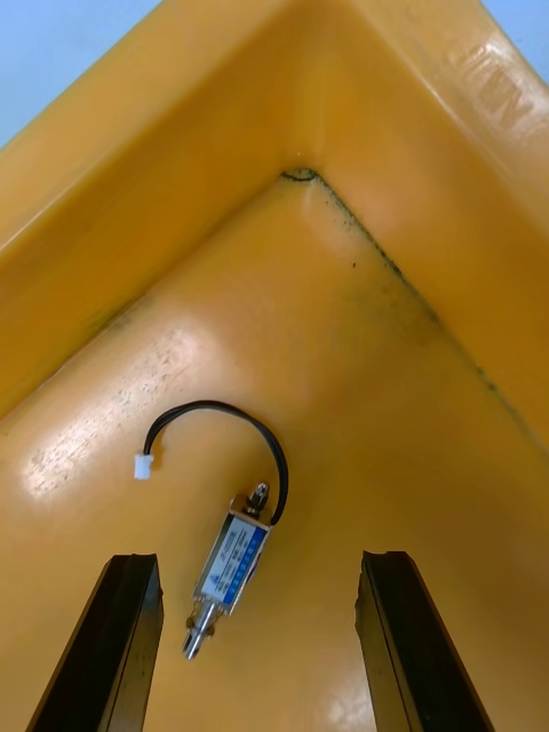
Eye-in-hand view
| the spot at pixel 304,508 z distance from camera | 5.8in. |
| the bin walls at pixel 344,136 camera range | 4.5in. |
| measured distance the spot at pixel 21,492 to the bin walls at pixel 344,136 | 5.9in. |
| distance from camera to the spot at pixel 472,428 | 5.7in. |
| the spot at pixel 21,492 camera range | 6.0in. |
